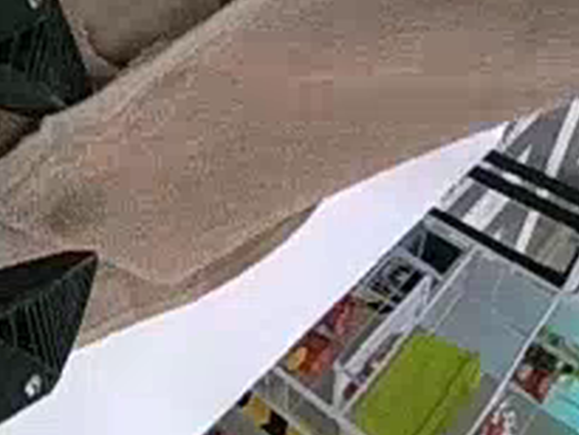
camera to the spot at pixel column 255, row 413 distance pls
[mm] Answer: 2334 mm
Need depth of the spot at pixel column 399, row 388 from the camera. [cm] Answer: 162.0 cm
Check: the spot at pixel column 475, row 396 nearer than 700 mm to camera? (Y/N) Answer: N
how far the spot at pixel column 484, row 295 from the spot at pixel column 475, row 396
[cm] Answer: 53.8 cm
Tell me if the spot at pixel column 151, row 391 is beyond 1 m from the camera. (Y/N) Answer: N
